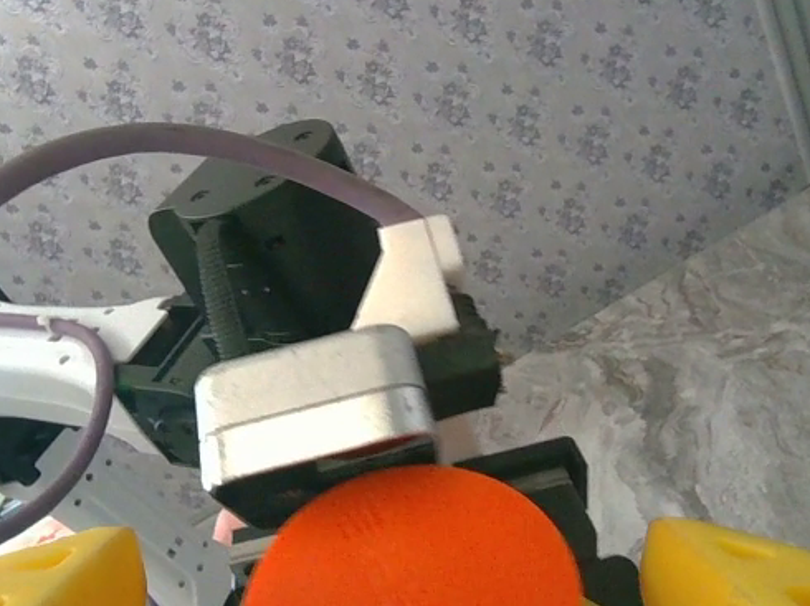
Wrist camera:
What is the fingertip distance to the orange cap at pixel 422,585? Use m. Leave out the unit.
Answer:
0.006
